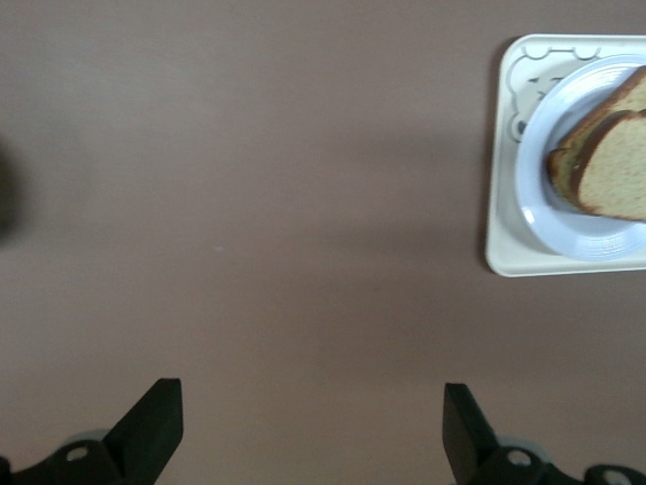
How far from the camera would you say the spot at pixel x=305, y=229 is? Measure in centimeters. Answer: 49.7
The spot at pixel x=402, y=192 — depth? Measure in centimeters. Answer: 49.3
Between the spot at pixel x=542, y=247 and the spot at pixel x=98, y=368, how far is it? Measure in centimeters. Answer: 54.2
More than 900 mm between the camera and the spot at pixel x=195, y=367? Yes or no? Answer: no
